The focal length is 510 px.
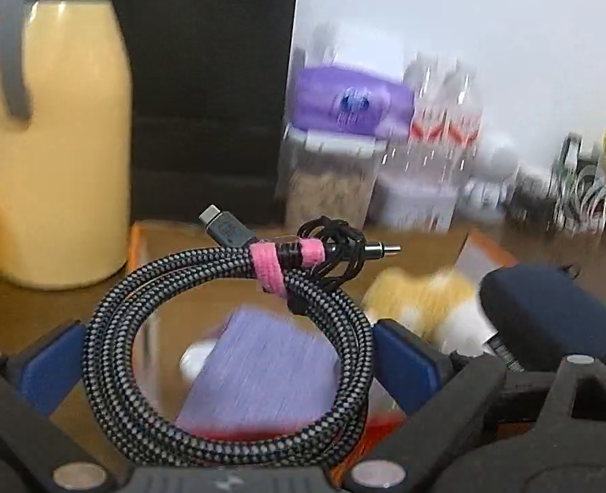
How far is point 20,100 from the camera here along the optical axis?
0.326 m

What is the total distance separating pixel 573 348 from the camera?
176 mm

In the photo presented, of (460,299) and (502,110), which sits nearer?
(460,299)

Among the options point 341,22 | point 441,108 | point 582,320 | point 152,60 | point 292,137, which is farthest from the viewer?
point 441,108

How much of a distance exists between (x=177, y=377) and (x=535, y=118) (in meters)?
0.720

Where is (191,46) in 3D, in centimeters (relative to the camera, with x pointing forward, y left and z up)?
(50.1, 11.5, 21.1)

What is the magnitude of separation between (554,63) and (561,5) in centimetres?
10.2

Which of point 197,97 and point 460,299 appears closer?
point 460,299

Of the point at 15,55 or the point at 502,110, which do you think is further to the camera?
the point at 502,110

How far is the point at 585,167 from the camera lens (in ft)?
2.606

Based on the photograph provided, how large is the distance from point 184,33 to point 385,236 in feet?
0.963

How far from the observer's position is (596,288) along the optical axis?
0.589 meters

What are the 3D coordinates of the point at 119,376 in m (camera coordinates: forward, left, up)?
(0.128, 0.048, -0.036)

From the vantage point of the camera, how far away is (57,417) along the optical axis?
11.42 inches

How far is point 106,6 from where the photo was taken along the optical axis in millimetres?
374

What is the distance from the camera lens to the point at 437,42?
68.1cm

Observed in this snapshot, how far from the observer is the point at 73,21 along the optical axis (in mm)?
346

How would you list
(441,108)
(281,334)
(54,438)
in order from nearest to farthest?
(54,438) → (281,334) → (441,108)

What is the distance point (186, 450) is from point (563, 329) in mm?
150

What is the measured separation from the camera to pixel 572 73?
0.767 metres

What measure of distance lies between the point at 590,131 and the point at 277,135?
638 mm

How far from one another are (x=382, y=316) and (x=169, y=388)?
17.5 cm

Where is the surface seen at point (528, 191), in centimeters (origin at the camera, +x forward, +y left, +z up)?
(76.9, -36.8, 8.2)
